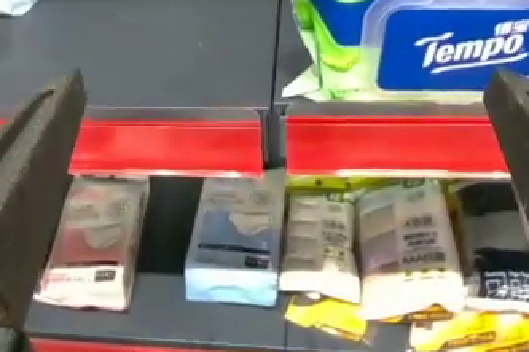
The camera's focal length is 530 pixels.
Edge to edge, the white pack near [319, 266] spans 8.8 cm.
